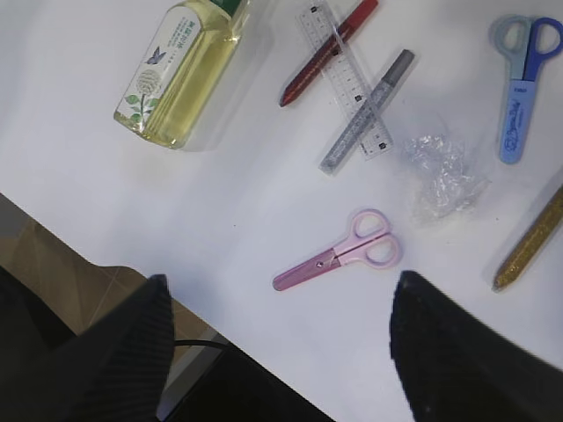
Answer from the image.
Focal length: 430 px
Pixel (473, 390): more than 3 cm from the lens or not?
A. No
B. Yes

B

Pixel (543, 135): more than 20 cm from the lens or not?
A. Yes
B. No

A

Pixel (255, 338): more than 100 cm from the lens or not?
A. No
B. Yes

A

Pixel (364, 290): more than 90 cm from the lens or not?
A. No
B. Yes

A

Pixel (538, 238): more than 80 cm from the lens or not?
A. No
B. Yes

A

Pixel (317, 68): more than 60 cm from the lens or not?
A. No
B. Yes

A

